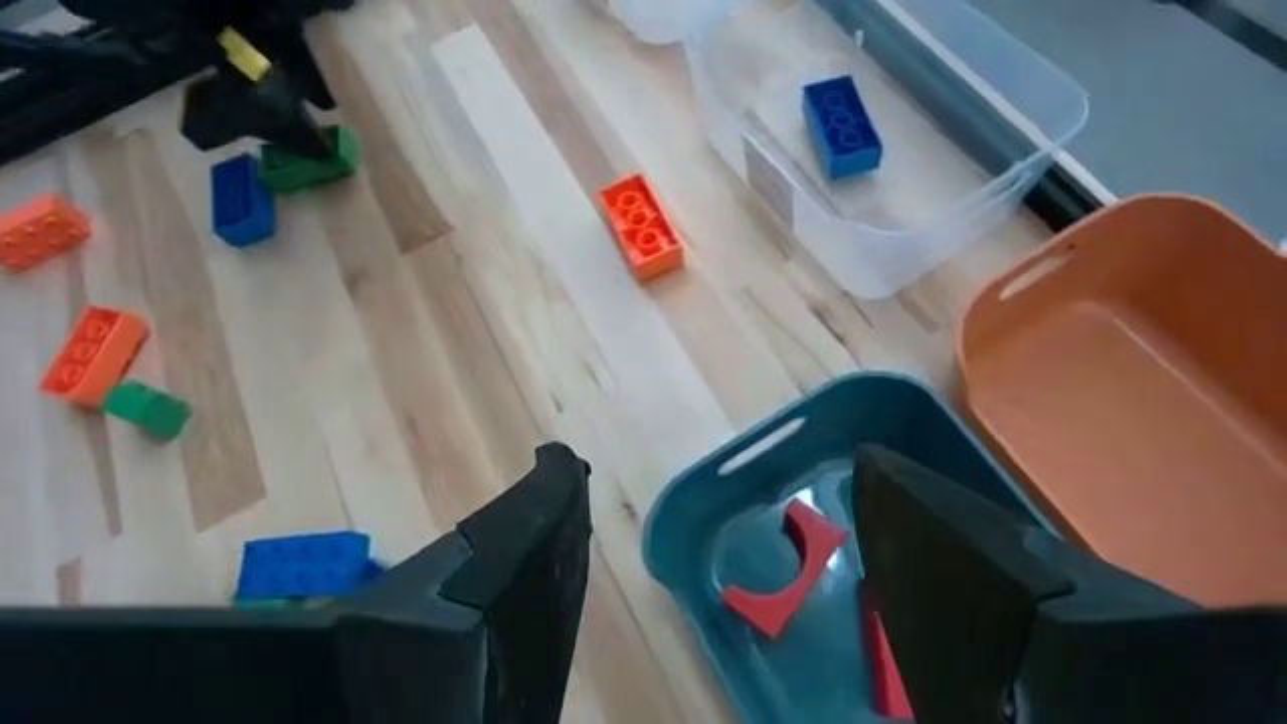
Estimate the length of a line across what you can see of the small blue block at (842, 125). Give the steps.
True span ≈ 3.8 cm
Edges: (810, 137), (869, 117)
Span in pixels = √((869 − 810)² + (137 − 117)²) = 62 px
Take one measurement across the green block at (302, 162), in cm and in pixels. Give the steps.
True span ≈ 7.0 cm
Edges: (260, 174), (357, 147)
Span in pixels = √((357 − 260)² + (174 − 147)²) = 101 px
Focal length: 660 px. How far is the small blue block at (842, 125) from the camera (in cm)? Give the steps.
Distance = focal length × true span ÷ span in pixels = 660 × 3.8 ÷ 62 = 40.5 cm
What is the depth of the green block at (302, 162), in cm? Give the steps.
Distance = focal length × true span ÷ span in pixels = 660 × 7.0 ÷ 101 = 45.7 cm
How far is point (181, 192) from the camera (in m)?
0.505
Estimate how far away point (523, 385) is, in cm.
39.8
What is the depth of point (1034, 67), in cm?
34.4
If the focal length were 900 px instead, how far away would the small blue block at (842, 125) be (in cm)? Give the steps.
Distance = focal length × true span ÷ span in pixels = 900 × 3.8 ÷ 62 = 55.2 cm
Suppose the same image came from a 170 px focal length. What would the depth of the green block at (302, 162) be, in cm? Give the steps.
Distance = focal length × true span ÷ span in pixels = 170 × 7.0 ÷ 101 = 11.8 cm
